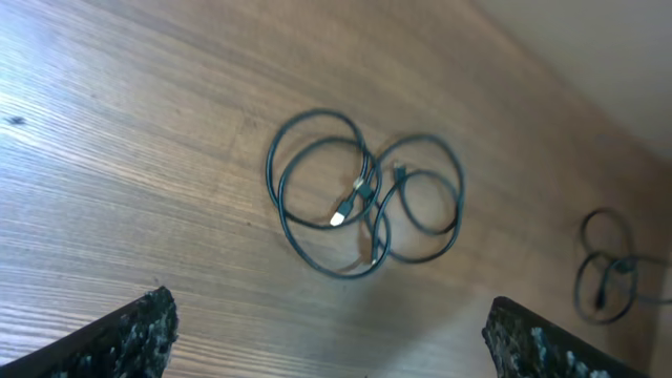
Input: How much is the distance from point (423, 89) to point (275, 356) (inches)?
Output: 15 inches
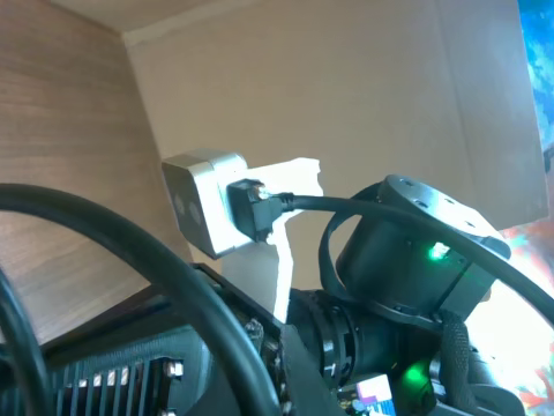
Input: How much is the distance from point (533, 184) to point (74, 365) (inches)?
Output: 34 inches
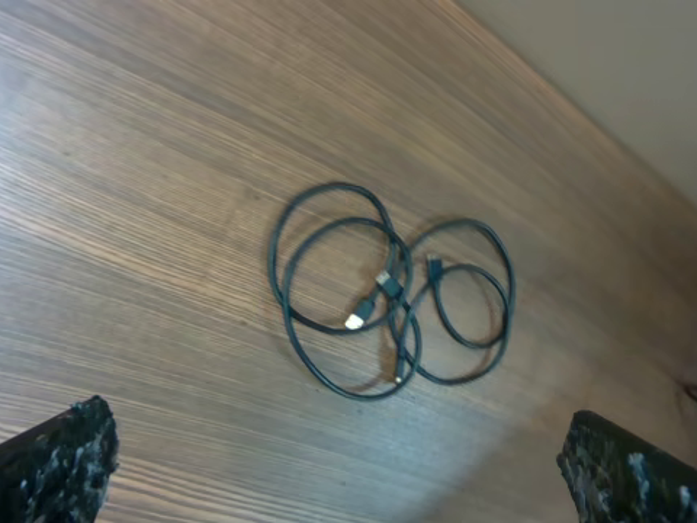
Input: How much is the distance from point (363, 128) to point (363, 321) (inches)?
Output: 7 inches
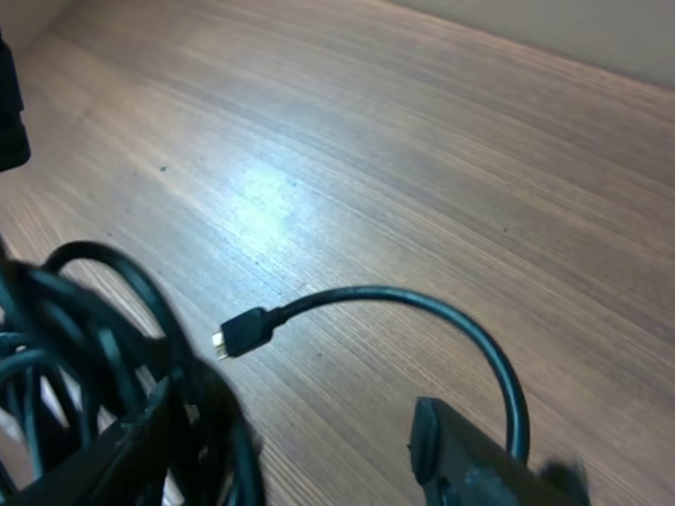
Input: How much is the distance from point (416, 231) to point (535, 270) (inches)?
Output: 5 inches
